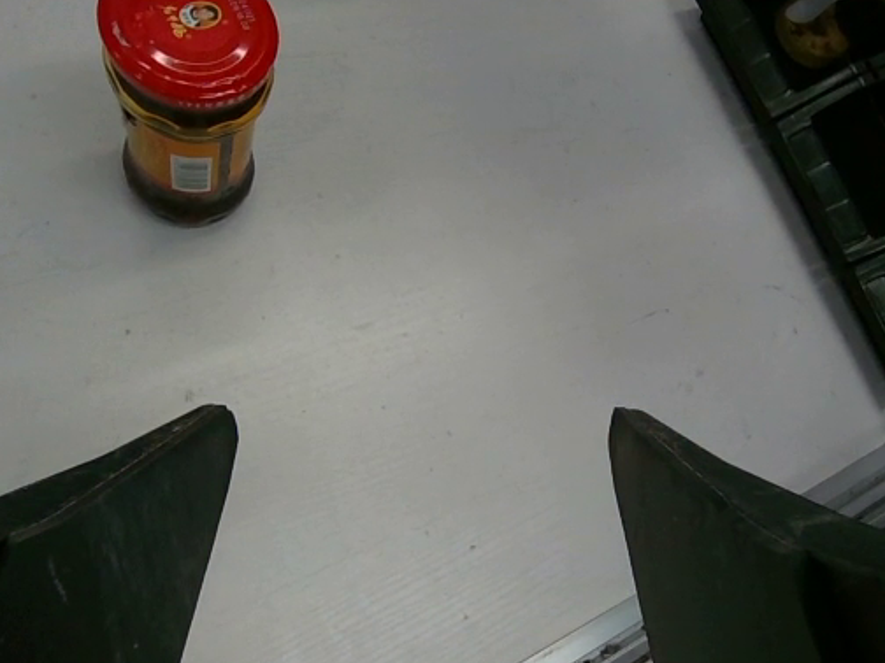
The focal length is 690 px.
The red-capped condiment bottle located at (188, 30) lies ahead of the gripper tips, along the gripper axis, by 0.174 m.
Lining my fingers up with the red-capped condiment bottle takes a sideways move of 0.092 m left.
